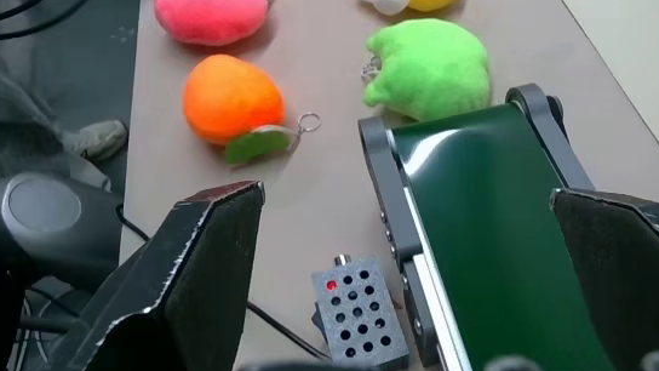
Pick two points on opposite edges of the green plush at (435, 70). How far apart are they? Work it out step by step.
Real size ≈ 9.6 cm
Edge pixels: (366, 70), (487, 70)
Size in the image = 487 - 366 = 121 px
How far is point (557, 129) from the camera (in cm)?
27.3
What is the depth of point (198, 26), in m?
0.389
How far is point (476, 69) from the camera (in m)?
0.341
